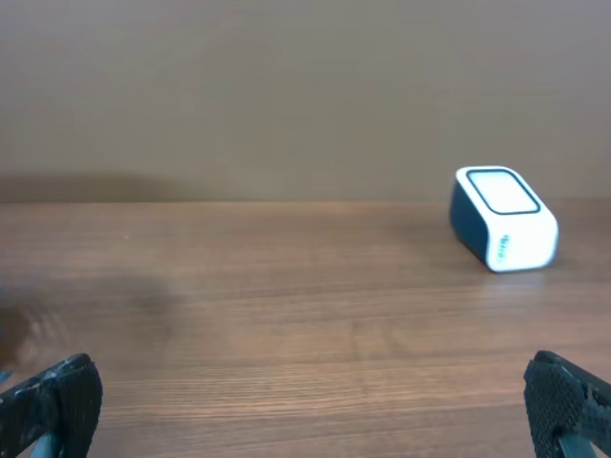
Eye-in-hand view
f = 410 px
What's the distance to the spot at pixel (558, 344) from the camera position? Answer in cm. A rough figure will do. about 37 cm
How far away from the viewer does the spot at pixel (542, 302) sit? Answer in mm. about 423 mm
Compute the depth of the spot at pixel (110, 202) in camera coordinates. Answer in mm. about 611 mm
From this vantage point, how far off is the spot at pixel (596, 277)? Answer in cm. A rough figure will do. about 46 cm
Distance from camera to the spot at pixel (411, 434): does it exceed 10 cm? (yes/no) yes
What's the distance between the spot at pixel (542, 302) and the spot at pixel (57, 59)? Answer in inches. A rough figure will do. about 26 in
